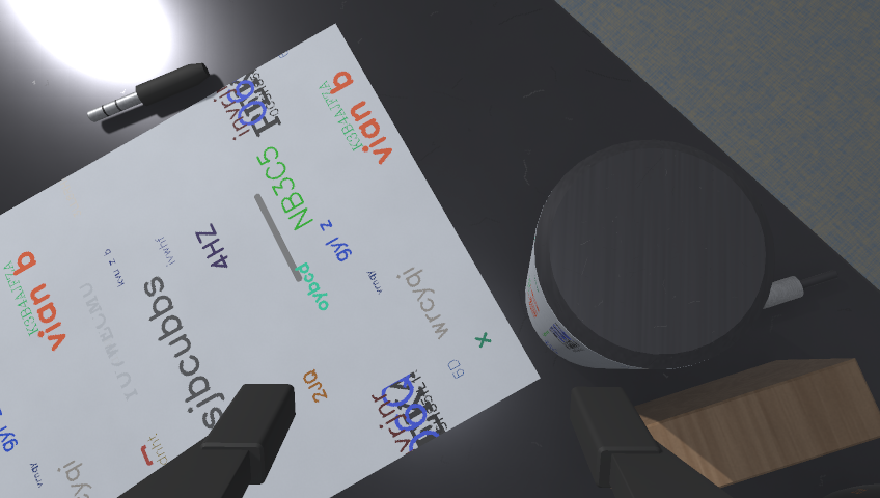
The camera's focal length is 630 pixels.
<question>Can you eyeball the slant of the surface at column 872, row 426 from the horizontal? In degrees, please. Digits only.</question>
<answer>0</answer>
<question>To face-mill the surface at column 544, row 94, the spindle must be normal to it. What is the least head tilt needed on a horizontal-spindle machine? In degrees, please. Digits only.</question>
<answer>90</answer>
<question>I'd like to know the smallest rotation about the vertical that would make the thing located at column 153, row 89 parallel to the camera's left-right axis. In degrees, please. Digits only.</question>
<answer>21</answer>
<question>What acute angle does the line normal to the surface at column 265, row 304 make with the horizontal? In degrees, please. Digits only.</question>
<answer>90</answer>
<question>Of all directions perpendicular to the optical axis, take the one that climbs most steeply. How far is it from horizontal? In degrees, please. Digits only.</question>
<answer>12</answer>
